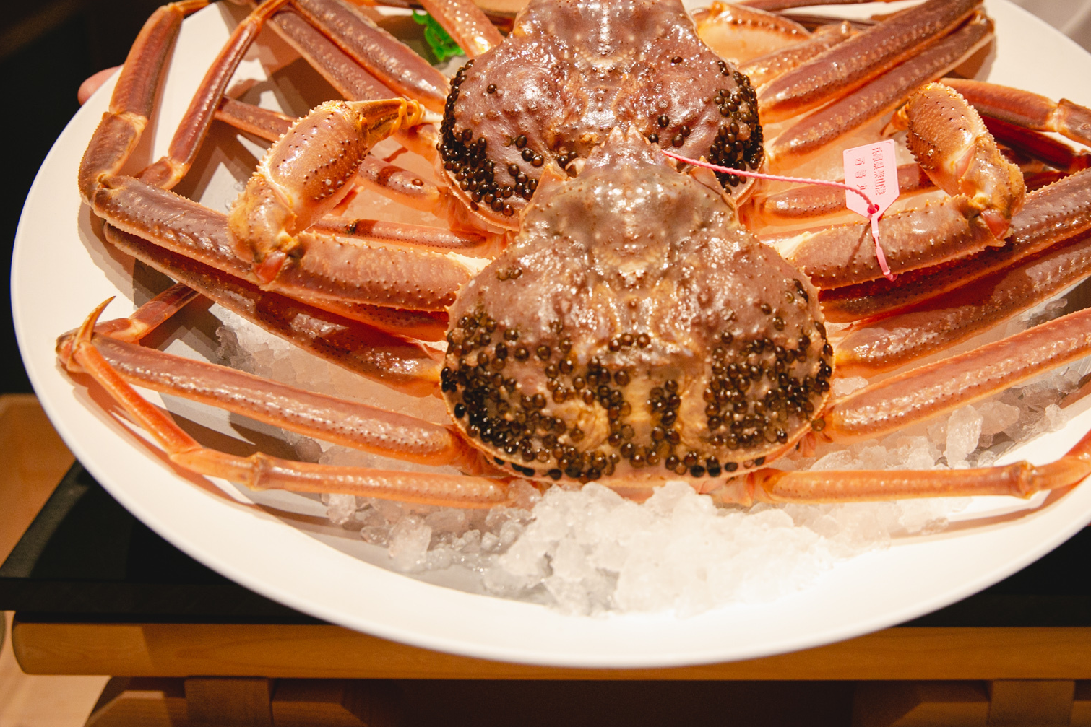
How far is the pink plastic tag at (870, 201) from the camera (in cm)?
62.1
